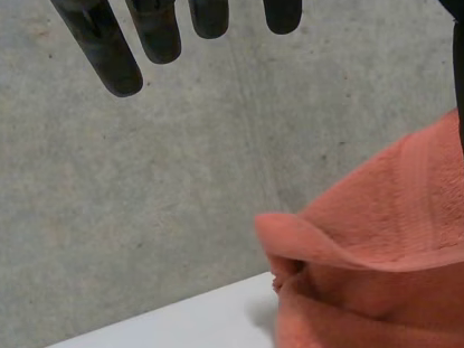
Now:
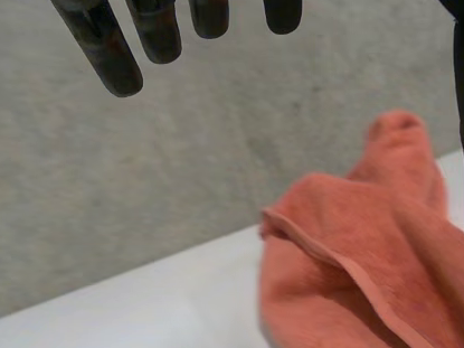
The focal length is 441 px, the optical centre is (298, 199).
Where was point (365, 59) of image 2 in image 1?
[389, 116]
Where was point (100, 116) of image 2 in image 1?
[147, 168]
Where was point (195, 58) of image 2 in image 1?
[233, 116]
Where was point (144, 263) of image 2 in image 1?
[179, 299]
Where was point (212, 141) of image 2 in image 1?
[246, 191]
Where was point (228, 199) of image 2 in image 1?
[257, 243]
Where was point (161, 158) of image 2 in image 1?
[199, 205]
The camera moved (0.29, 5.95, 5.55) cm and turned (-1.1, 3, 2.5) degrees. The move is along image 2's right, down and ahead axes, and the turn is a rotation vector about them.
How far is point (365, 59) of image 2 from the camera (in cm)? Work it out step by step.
Same point in image 1: (389, 116)
Lens distortion: small
With the camera's turn undone = (389, 116) rotated by (1.1, -3, -2.5) degrees = (362, 105)
Parallax in y = 105 − 59 = 46 px
Pixels from centre = 105 − 199 = -94 px
Depth = (focal length × move down − pixels from centre × move ahead) / parallax = (441 × 5.95 − (-94) × 5.55) / 46 = (2623.95 − (-521.7)) / 46 = 3145.65 / 46 = 68.4 cm
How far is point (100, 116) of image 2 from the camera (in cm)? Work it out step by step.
Same point in image 1: (147, 168)
Lens distortion: small
With the camera's turn undone = (147, 168) rotated by (1.1, -3, -2.5) degrees = (119, 166)
Parallax in y = 166 − 116 = 50 px
Pixels from centre = 166 − 199 = -33 px
Depth = (focal length × move down − pixels from centre × move ahead) / parallax = (441 × 5.95 − (-33) × 5.55) / 50 = (2623.95 − (-183.15)) / 50 = 2807.1 / 50 = 56.1 cm
